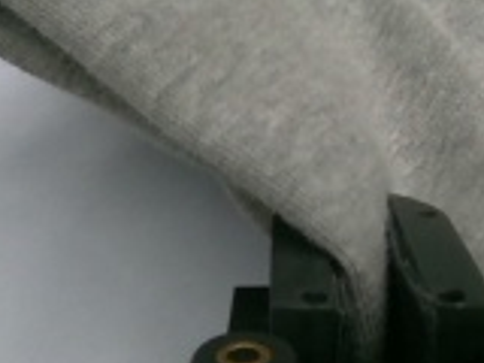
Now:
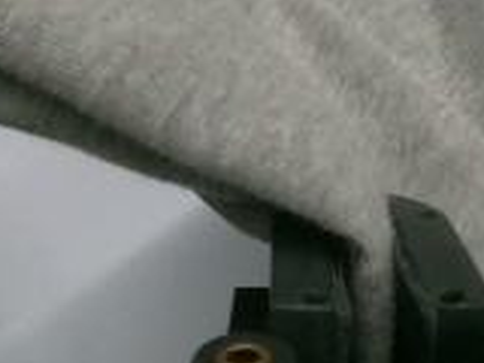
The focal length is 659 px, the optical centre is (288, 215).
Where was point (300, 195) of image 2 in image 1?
moved
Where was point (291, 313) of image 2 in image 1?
on the gripper
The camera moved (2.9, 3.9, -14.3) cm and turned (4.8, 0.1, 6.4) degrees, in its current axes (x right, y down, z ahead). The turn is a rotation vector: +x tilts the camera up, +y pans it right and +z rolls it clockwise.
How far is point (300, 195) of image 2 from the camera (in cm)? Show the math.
Match in image 1: it moved, so can't triangulate
Depth by eye ≈ 8.0 cm
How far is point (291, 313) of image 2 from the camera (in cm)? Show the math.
Match in image 1: it moves with the camera, so can't triangulate
Depth by eye ≈ 7.2 cm
